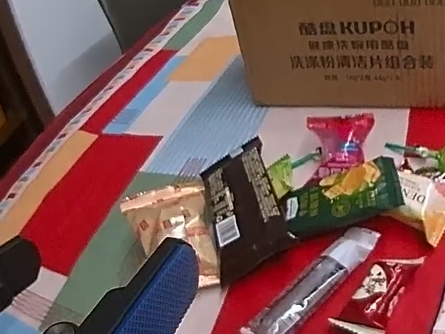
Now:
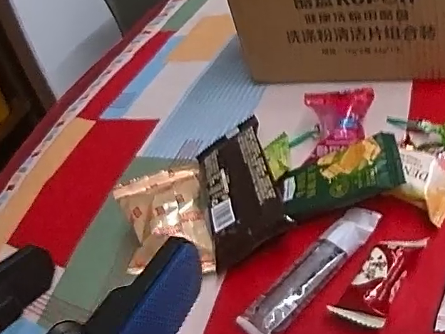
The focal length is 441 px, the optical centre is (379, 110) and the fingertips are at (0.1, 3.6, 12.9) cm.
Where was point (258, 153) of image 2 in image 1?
[262, 172]
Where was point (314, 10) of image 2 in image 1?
[318, 37]
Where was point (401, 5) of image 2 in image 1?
[402, 35]
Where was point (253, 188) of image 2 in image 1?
[257, 205]
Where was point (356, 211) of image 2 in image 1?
[357, 230]
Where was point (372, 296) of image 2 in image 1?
[372, 309]
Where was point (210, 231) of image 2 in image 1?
[215, 246]
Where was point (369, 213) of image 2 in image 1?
[368, 232]
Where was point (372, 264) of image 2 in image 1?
[372, 280]
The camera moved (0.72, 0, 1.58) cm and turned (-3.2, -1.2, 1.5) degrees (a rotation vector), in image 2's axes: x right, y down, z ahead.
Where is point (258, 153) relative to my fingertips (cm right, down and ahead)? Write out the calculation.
Match in image 1: (262, 172)
Lens distortion: small
Without the rotation = (262, 172) rotated by (3.2, 1.2, -1.5) degrees = (274, 150)
Parallax in x = 274 - 258 = 16 px
Pixels from centre = 274 - 379 = -105 px
Depth = (focal length * move right - pixels from centre * move ahead) / parallax = (441 * 0.72 - (-105) * 1.58) / 16 = (317.52 - (-165.9)) / 16 = 483.42 / 16 = 30.2 cm
Right of the camera ≈ -8.5 cm
Down from the camera ≈ 3.0 cm
From the fingertips = (right, down, depth) - fingertips = (-8.5, 3.0, 30.2) - (0.1, 3.6, 12.9) = (-8.6, -0.6, 17.3) cm
Between the fingers? no
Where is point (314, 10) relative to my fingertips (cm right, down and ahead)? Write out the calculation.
Match in image 1: (318, 37)
Lens distortion: small
Without the rotation = (318, 37) rotated by (3.2, 1.2, -1.5) degrees = (325, 13)
Parallax in x = 325 - 314 = 11 px
Pixels from centre = 325 - 379 = -54 px
Depth = (focal length * move right - pixels from centre * move ahead) / parallax = (441 * 0.72 - (-54) * 1.58) / 11 = (317.52 - (-85.32)) / 11 = 402.84 / 11 = 36.6 cm
Right of the camera ≈ -5.6 cm
Down from the camera ≈ -8.5 cm
From the fingertips = (right, down, depth) - fingertips = (-5.6, -8.5, 36.6) - (0.1, 3.6, 12.9) = (-5.7, -12.1, 23.7) cm
Between the fingers? no
